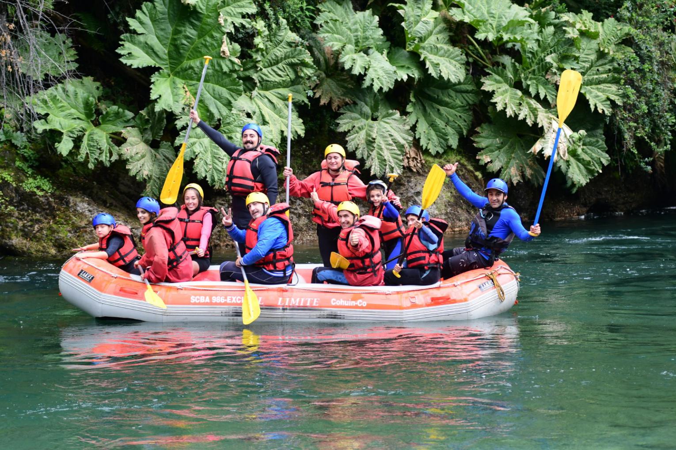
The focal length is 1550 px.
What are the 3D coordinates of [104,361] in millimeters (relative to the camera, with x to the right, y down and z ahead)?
(-1693, 988, 11203)

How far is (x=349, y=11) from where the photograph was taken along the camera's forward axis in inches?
922

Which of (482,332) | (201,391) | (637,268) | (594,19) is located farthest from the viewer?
(594,19)

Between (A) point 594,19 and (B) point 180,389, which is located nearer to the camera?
(B) point 180,389

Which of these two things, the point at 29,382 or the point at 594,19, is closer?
the point at 29,382

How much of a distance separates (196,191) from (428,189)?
2245 mm

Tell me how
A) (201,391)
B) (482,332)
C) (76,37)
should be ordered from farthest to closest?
(76,37) > (482,332) > (201,391)

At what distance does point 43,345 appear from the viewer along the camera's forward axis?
12133 millimetres

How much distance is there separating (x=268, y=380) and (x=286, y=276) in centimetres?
403

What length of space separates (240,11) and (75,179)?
3.20m

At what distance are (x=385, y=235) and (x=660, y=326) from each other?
320 centimetres

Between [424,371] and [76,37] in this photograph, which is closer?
[424,371]

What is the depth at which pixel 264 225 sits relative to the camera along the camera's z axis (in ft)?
44.9

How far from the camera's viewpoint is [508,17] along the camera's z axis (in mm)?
25156

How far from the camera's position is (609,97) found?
989 inches

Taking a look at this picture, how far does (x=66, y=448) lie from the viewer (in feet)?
26.4

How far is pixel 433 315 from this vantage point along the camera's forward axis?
1373 centimetres

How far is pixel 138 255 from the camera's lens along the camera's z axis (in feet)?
50.1

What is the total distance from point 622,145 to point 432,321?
15601mm

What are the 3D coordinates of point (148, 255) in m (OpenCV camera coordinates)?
(-1.73, 0.28, 14.11)

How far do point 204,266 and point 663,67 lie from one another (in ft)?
50.2

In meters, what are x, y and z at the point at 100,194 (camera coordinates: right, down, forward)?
(-3.25, -0.41, 21.22)

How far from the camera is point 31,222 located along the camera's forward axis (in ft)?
65.2
